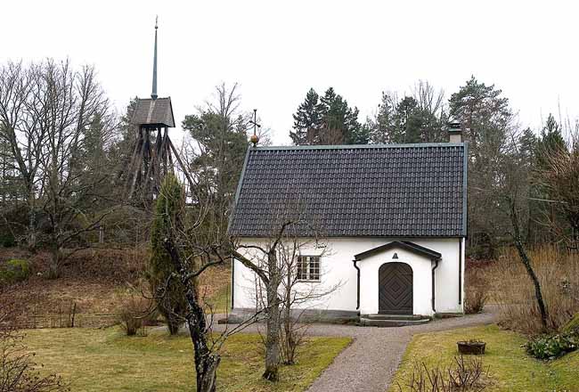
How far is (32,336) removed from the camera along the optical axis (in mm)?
20703

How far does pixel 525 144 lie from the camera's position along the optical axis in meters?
41.6

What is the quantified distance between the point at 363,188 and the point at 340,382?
1167 centimetres

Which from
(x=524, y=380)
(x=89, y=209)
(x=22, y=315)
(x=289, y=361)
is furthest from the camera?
(x=89, y=209)

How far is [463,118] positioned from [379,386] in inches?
1482

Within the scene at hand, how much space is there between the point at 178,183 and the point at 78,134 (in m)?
16.4

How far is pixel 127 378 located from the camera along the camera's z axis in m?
14.4

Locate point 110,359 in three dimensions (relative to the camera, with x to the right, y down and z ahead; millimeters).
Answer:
(-4810, 4380, 16578)

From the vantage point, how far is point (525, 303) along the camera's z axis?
653 inches

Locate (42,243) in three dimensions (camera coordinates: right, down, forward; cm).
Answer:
(-1408, 272, 3525)

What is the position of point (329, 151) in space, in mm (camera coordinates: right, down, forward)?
(1607, -1823, 25078)

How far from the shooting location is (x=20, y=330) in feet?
69.6

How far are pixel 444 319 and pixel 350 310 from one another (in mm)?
3256

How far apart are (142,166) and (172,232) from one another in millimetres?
28325

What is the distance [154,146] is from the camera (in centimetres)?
4025

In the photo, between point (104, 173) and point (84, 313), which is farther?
point (104, 173)

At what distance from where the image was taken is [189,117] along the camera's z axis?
4684 cm

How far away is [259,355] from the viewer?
661 inches

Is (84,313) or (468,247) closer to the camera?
(84,313)

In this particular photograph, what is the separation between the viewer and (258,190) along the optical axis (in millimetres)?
23969

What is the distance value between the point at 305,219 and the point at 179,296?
5.07 meters

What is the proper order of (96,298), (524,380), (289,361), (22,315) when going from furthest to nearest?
(96,298) > (22,315) > (289,361) > (524,380)

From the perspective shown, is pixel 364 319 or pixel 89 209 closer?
pixel 364 319
